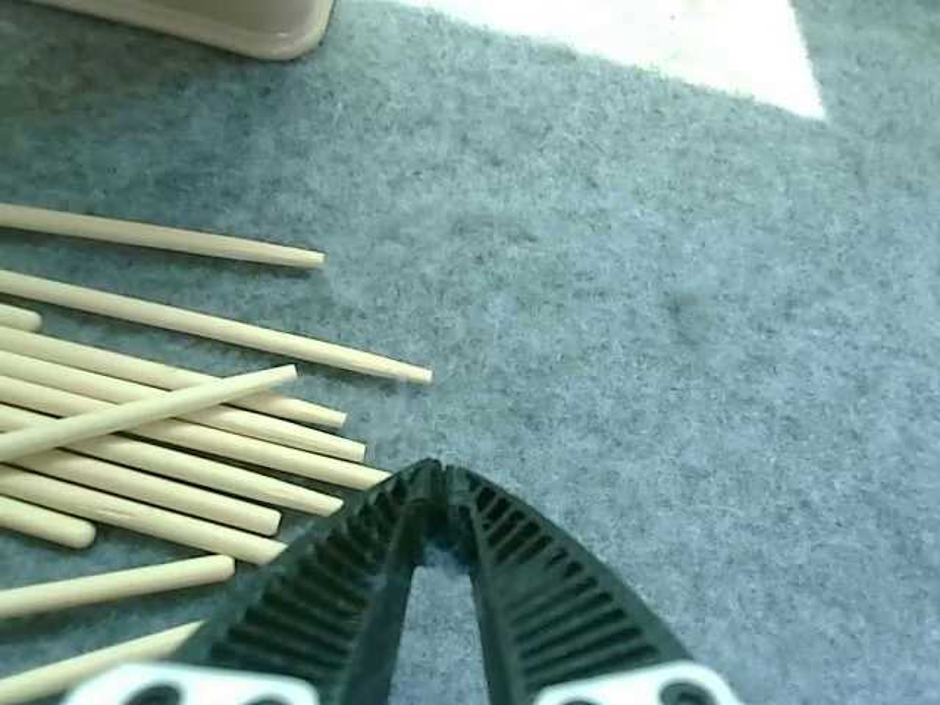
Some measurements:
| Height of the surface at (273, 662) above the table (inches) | 3 |
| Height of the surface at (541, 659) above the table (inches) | 3 |
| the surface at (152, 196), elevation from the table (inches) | 0 |
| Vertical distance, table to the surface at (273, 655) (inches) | 3 |
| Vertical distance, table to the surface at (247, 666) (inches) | 3 |
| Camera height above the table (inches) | 6 |
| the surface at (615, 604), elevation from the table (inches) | 3 |
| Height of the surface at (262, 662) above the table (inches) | 3 |
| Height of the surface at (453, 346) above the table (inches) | 0 |
